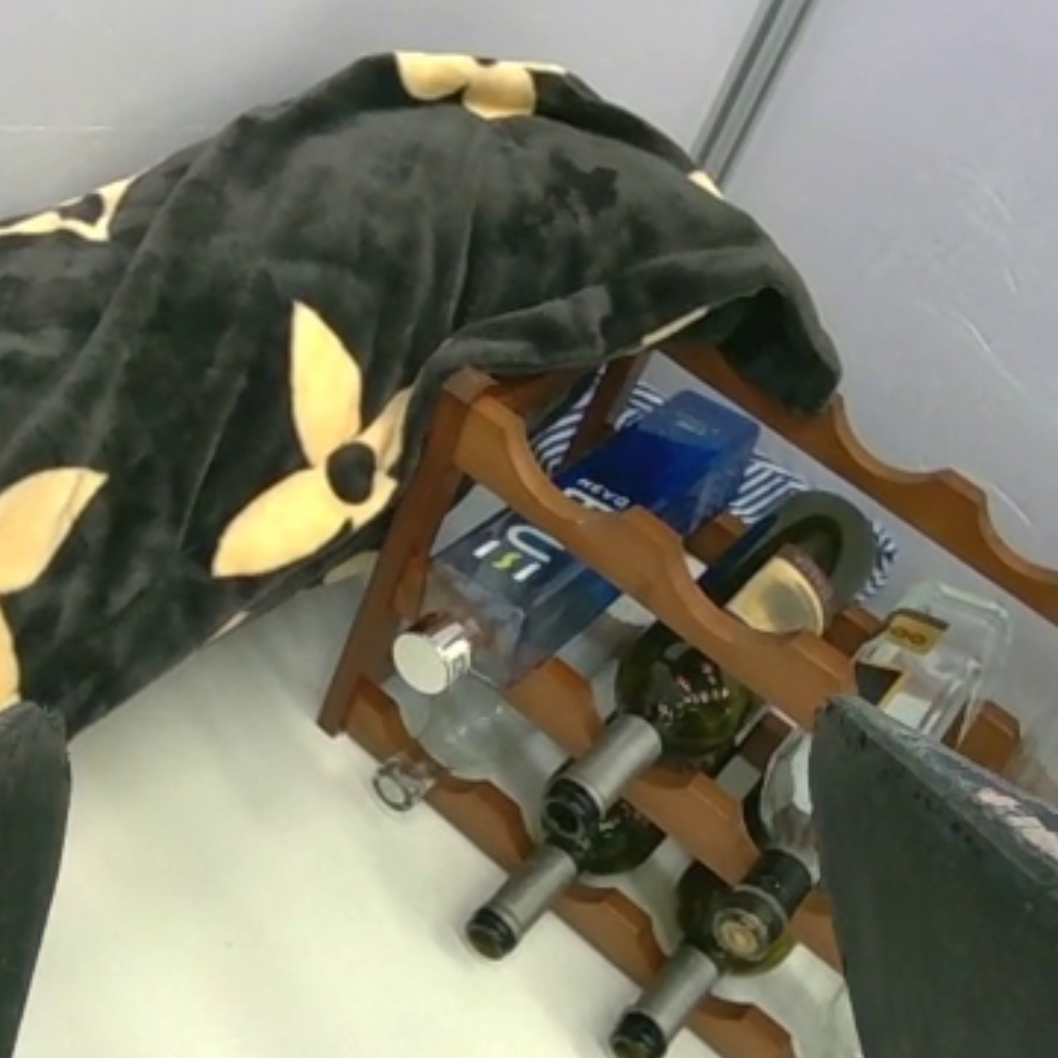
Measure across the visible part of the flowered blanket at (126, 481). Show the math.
Real size ≈ 23.8 cm
Edge pixels: (29, 214), (188, 650)
Apparent size = √((188 - 29)² + (650 - 214)²) = 464 px
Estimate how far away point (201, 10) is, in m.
0.73
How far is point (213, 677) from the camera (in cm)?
78.5
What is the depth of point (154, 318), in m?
0.59
